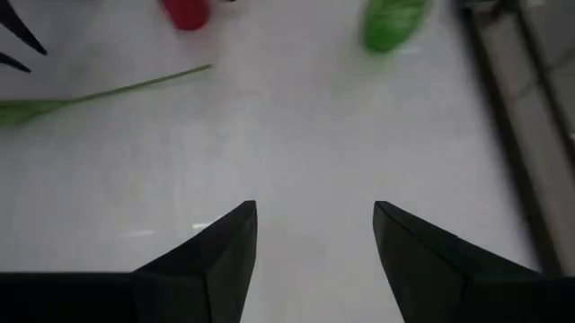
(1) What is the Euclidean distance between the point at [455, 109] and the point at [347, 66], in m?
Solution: Estimated: 0.150 meters.
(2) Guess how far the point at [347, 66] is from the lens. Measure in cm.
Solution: Estimated at 38.1 centimeters.
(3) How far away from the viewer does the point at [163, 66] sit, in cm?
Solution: Estimated at 36.7 centimeters.
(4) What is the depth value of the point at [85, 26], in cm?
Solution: Somewhere near 37.4 centimeters.
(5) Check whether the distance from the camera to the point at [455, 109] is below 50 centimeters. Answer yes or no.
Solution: yes
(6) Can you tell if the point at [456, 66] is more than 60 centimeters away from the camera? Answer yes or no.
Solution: no
